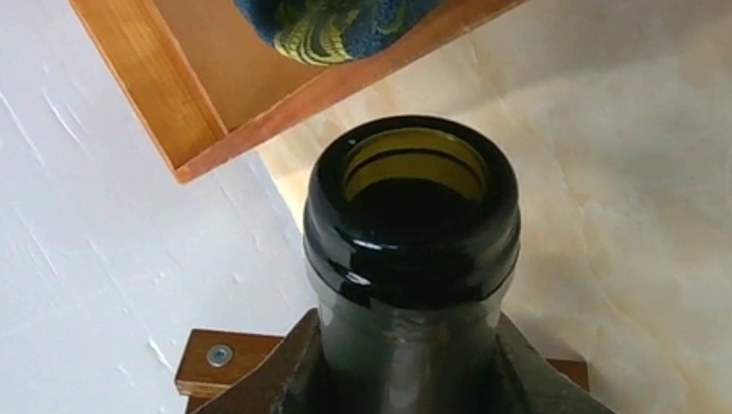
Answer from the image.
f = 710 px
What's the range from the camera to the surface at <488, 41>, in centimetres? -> approximately 17.7 centimetres
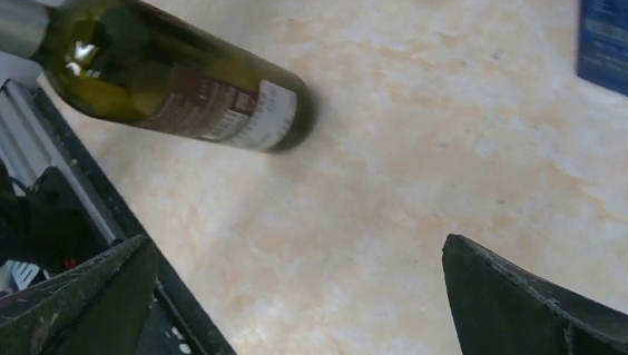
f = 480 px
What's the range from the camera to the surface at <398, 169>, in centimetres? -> approximately 37.3 centimetres
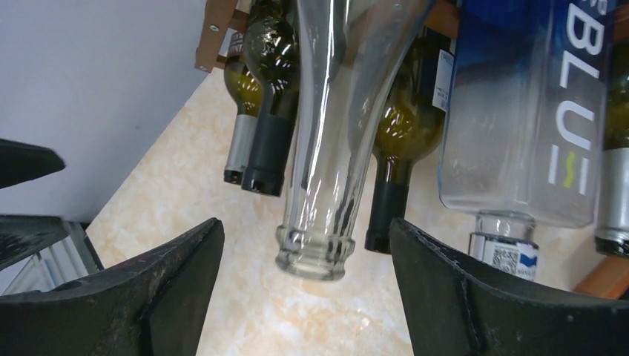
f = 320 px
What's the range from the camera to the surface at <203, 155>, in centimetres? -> approximately 44.9 centimetres
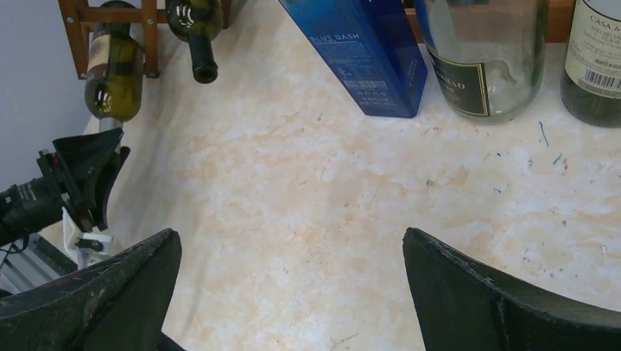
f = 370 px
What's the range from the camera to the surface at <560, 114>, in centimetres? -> approximately 32.5 centimetres
